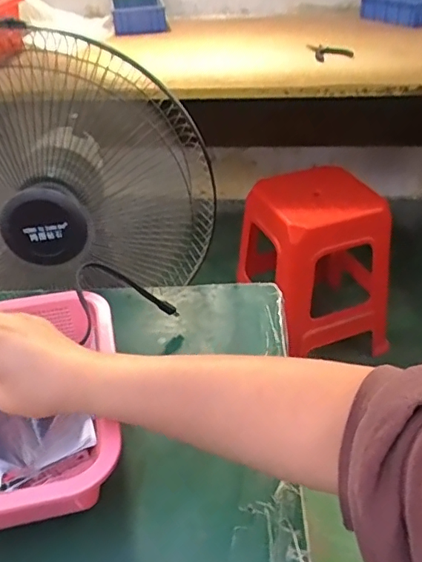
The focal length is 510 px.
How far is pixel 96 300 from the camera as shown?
0.49 meters

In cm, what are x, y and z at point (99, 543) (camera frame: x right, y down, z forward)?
(-8.6, 20.2, 38.7)

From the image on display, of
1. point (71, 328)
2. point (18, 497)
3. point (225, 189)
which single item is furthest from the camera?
point (225, 189)

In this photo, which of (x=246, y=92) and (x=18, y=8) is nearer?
(x=246, y=92)

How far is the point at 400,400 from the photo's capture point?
272 millimetres

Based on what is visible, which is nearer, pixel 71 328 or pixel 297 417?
pixel 297 417

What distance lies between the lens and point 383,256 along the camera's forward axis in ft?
4.05

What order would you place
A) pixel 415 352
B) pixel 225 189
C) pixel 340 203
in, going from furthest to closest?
pixel 225 189 → pixel 415 352 → pixel 340 203

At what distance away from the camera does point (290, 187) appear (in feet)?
4.29

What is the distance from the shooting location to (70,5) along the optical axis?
5.661ft

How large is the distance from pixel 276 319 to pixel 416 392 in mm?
307

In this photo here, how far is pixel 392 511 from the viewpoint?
0.26 metres

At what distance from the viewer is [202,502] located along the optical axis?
0.41 meters

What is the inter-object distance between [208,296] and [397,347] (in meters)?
1.34

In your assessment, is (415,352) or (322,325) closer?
(322,325)

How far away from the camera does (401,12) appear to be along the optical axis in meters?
1.36

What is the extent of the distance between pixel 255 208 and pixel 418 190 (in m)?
1.02

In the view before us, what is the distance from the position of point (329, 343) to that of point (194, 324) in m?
0.92

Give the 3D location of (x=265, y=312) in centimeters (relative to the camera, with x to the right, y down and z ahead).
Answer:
(6.3, 3.7, 58.6)

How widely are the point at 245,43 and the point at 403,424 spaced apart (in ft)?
4.77

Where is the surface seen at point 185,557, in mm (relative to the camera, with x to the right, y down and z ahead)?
(-19, 209, 379)

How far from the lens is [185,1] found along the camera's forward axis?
1.68 metres

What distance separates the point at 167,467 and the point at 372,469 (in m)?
0.22
